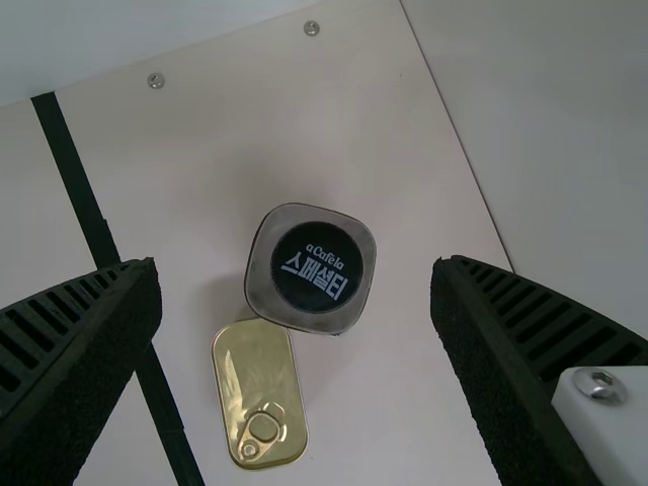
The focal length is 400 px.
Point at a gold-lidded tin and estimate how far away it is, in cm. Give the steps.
Position in the image: (264, 417)
Edge pixels: (220, 400), (299, 386)
Apparent size = √((299 − 220)² + (400 − 386)²) = 80 px
True size ≈ 5.5 cm
Distance from the camera = focal length × true size ÷ apparent size = 400 × 5.5 ÷ 80 = 27.5 cm
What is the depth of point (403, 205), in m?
0.340
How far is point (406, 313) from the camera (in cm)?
33.3
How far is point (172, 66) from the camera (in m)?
0.332
